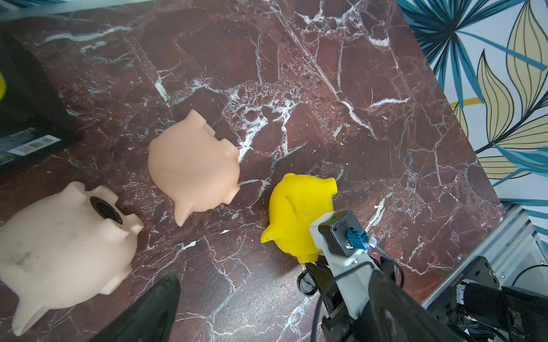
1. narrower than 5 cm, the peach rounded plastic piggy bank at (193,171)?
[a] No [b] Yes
[a] No
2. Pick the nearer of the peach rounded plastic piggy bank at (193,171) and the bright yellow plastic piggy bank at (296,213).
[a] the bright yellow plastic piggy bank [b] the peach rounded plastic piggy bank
[b] the peach rounded plastic piggy bank
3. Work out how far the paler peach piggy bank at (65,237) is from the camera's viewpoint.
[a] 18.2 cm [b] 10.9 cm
[a] 18.2 cm
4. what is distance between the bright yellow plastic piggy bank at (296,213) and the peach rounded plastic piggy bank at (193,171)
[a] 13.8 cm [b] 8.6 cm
[a] 13.8 cm
